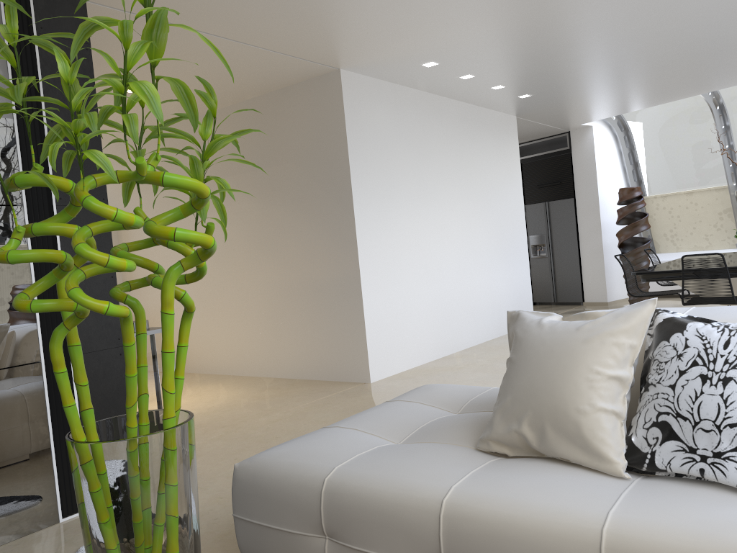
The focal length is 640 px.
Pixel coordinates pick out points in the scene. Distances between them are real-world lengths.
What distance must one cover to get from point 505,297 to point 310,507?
254 inches

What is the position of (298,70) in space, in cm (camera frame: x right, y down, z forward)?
(-63, -186, 574)

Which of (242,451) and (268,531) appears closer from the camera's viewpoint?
(268,531)

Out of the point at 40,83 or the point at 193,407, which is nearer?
the point at 40,83

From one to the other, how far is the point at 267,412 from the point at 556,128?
23.5 feet

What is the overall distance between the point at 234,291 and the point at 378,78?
2718 mm

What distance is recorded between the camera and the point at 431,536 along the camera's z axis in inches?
72.8

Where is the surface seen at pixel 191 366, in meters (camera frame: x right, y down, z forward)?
(-2.09, 1.07, 7.54)

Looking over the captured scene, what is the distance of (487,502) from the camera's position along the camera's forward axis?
1.79 metres

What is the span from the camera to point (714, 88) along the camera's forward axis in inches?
327

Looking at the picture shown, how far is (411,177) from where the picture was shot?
6660 mm

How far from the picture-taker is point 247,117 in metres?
6.61

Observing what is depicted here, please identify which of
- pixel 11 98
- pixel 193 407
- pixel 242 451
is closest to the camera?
pixel 11 98

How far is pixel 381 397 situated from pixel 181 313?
3325 millimetres

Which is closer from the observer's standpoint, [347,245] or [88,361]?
[88,361]

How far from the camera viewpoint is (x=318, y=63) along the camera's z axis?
5.63m

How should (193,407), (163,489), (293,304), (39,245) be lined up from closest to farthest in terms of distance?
(163,489)
(39,245)
(193,407)
(293,304)

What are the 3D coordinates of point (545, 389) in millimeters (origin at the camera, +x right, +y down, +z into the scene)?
(556, 357, 2009)

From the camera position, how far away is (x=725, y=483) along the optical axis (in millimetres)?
1631

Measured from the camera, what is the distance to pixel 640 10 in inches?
199

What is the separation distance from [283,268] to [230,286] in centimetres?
85

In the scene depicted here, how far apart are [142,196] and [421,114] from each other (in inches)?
140

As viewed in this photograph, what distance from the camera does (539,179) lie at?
11111 millimetres
